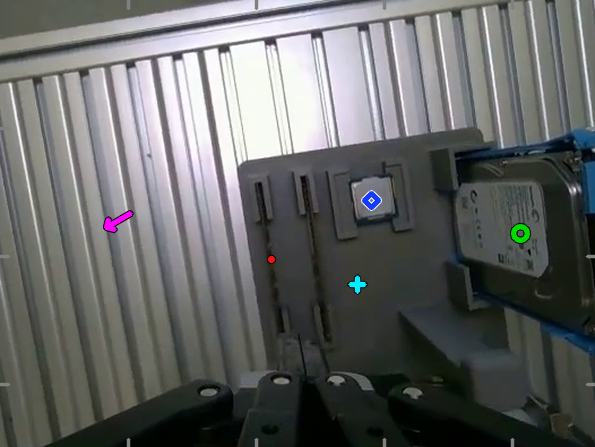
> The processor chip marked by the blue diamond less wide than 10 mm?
no
